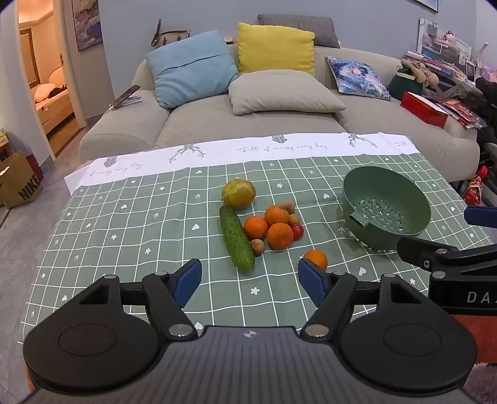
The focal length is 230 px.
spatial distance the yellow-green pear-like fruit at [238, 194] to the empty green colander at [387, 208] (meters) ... 0.340
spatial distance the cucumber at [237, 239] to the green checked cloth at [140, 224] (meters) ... 0.230
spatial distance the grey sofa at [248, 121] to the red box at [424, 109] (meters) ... 0.936
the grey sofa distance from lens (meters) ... 0.804
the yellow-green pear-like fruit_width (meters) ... 0.064
